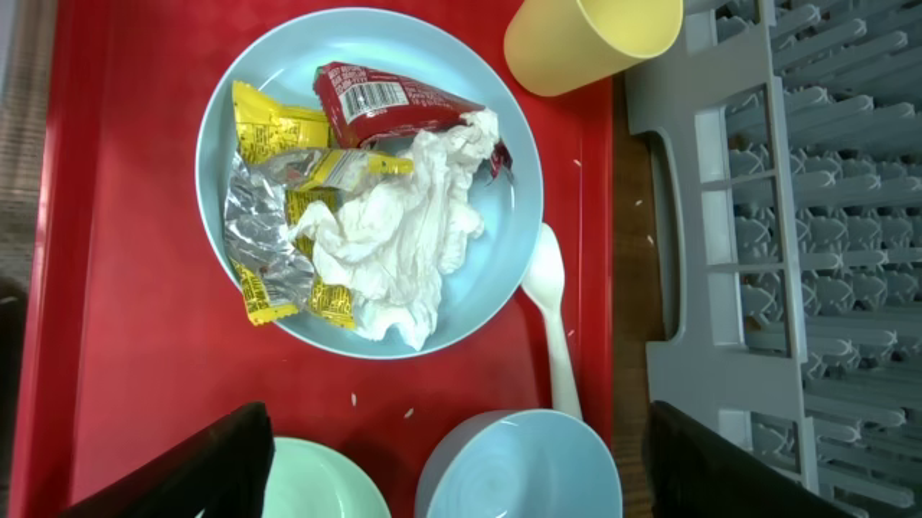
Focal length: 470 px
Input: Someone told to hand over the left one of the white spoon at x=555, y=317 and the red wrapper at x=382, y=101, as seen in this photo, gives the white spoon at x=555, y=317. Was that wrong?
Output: yes
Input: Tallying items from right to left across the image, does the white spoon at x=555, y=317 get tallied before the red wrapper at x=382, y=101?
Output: yes
